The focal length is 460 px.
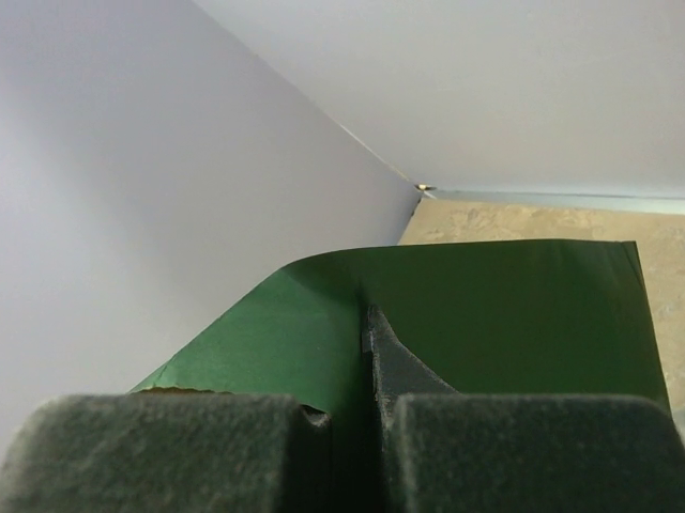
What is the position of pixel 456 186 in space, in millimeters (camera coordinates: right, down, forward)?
(211, -129, 846)

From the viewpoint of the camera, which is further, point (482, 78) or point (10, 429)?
point (10, 429)

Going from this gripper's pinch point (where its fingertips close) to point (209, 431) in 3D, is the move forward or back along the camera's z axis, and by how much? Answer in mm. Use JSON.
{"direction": "back", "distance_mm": 116}

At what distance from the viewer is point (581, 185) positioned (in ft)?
1.996

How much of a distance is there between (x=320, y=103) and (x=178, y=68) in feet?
0.750

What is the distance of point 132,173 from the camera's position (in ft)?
2.281

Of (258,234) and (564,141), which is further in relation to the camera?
(258,234)

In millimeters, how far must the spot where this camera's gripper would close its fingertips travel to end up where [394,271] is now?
18

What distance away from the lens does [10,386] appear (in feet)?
2.150

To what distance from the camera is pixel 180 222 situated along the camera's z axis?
29.08 inches

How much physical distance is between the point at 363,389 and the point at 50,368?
2.436 ft

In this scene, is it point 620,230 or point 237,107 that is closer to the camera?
point 620,230

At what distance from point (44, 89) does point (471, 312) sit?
2.264 ft

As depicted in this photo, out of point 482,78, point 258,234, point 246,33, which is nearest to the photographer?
point 482,78

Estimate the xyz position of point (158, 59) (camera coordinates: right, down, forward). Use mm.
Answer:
(-269, -290, 692)

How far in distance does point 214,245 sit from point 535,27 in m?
0.563

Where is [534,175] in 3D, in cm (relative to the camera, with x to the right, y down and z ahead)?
(27.7, -11.6, 65.2)

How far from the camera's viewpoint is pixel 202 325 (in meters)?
0.777

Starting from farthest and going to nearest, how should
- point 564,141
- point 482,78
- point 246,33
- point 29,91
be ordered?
point 246,33
point 29,91
point 564,141
point 482,78

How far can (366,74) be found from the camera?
62.2 cm

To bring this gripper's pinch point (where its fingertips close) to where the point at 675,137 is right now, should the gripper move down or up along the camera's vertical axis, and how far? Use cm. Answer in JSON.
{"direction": "up", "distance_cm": 13.4}

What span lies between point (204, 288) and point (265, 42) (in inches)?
15.51

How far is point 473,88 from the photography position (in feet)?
1.731

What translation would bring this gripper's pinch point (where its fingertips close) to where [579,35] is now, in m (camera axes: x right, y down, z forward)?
(0.193, -0.203, 0.228)

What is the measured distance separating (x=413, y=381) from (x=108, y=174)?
2.317 ft

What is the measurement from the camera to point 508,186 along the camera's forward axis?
2.398 feet

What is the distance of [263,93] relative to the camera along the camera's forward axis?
77.4 cm
